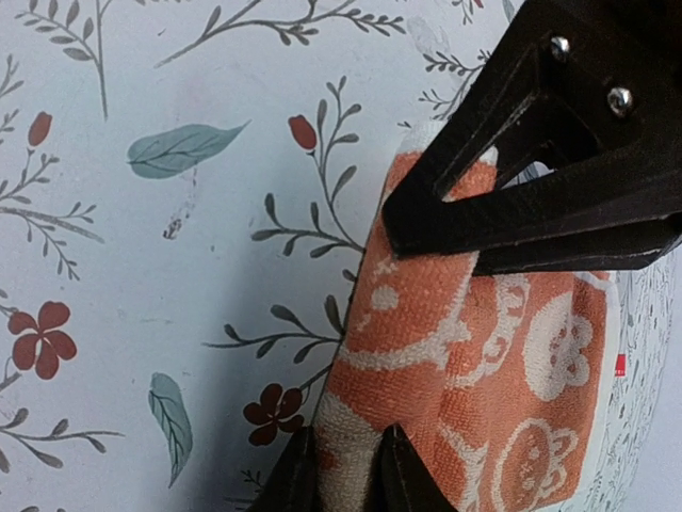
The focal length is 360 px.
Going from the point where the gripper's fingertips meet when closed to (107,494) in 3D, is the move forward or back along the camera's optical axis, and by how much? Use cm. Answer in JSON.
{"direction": "back", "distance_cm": 2.8}

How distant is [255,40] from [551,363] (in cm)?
16.7

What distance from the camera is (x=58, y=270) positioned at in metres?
0.07

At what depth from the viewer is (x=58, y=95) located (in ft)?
0.21

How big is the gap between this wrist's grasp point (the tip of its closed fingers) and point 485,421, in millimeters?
45

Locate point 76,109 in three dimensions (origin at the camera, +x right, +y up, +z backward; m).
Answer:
(-0.064, 0.034, -0.066)

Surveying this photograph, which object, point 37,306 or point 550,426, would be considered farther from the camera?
point 550,426

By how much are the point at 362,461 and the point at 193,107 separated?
9.7 cm

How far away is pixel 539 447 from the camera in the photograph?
5.15 inches

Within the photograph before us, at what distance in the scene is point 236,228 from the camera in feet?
0.29

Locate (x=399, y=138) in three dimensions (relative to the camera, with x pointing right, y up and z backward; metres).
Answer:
(0.019, 0.038, -0.114)

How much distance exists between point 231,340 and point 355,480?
0.05 meters

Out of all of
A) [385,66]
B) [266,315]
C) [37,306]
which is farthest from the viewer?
[385,66]

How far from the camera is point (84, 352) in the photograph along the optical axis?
6.7 centimetres

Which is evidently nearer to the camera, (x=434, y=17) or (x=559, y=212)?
(x=559, y=212)

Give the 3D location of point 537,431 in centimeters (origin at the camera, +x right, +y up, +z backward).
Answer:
(8.6, -7.8, -13.1)

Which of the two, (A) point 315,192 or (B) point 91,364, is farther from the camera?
(A) point 315,192

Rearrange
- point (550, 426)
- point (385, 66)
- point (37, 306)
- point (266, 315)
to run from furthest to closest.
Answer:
point (550, 426)
point (385, 66)
point (266, 315)
point (37, 306)

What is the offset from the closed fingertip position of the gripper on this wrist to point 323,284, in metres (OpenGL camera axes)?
(-0.007, 0.044, -0.006)

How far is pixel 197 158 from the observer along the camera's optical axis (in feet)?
0.27

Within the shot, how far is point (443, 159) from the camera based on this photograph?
0.08m

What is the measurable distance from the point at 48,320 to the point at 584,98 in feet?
0.44

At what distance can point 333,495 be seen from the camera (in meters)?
0.08

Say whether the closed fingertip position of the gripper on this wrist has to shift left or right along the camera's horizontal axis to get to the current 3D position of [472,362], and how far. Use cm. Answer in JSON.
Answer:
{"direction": "right", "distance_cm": 3.8}

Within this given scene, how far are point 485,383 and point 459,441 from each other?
0.87 inches

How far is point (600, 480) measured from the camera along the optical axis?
0.798 ft
